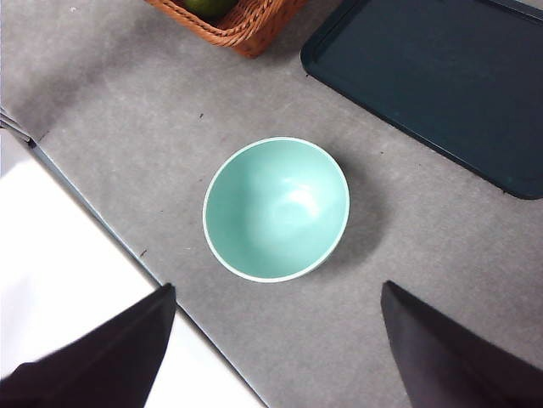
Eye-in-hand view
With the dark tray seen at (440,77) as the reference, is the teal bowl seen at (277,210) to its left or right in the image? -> left
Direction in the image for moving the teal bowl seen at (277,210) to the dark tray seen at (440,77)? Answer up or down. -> up
